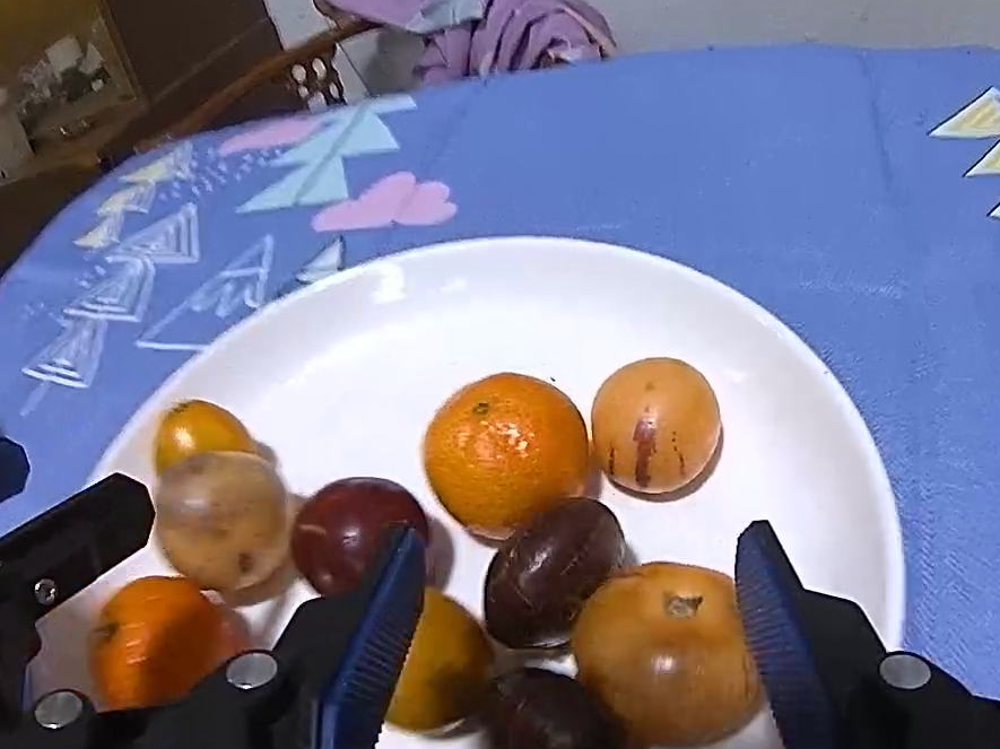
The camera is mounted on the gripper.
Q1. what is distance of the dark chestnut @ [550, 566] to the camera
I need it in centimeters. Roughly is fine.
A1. 15 centimeters.

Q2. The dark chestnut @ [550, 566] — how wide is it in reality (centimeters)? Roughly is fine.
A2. 2 centimeters

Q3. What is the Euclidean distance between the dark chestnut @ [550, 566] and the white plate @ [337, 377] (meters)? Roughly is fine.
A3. Around 0.14 meters.

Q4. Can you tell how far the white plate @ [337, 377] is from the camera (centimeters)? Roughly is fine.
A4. It's 26 centimeters away.

